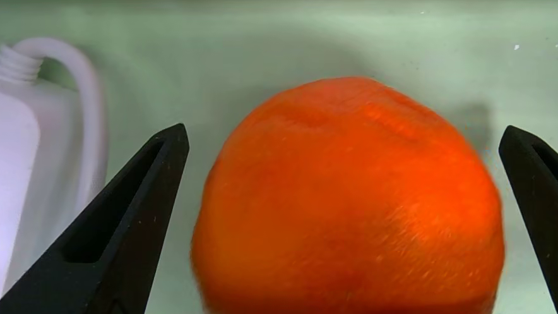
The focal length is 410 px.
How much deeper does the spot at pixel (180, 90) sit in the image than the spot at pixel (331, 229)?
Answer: About 2.7 inches
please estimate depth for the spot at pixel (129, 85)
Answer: About 6.0 inches
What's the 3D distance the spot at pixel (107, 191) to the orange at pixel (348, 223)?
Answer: About 2.2 inches
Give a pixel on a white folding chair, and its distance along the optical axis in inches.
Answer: I can't see the white folding chair here.
